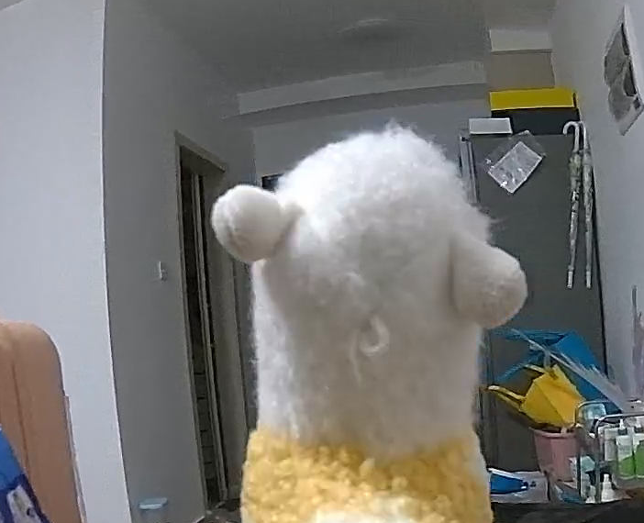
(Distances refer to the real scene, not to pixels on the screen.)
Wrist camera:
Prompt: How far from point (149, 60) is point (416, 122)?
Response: Just about 2.07 m.

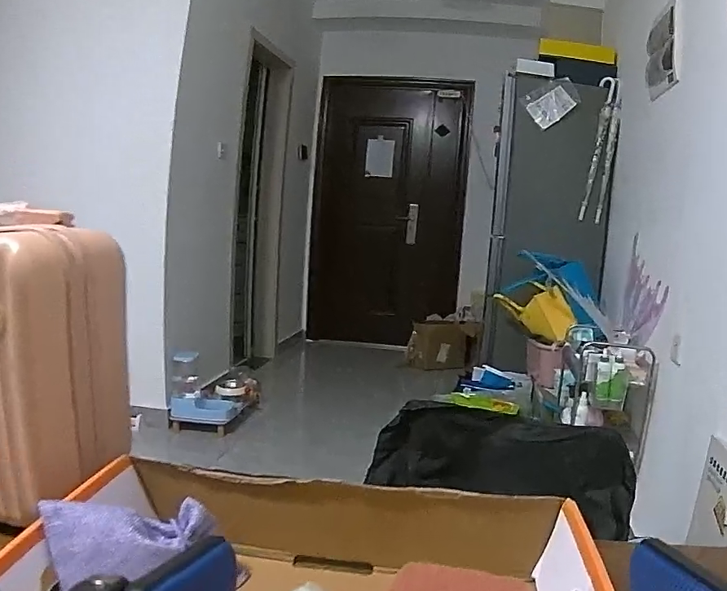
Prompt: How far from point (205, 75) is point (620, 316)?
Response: Just about 2.23 m.

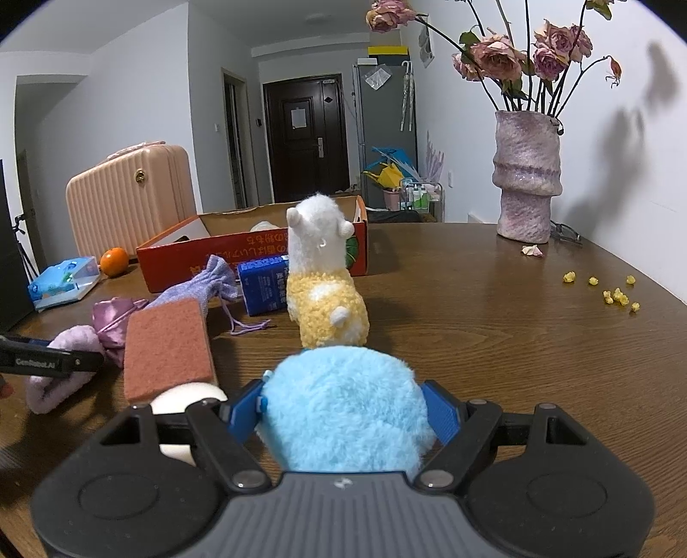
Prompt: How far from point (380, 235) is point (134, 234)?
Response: Just about 0.50 m.

